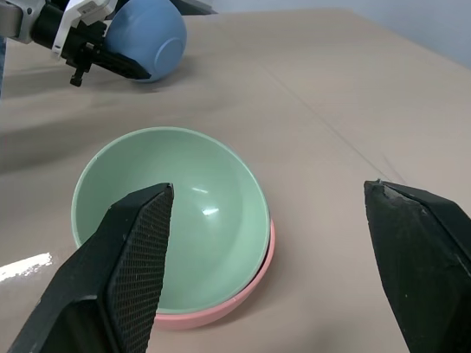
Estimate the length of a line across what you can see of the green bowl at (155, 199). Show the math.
Real size ≈ 13.2 cm
Endpoints: (99, 153), (252, 278)
Apparent size = √((252 - 99)² + (278 - 153)²) = 198 px
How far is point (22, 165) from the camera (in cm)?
35.3
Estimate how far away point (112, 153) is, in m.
0.239
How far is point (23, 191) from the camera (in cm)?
32.8
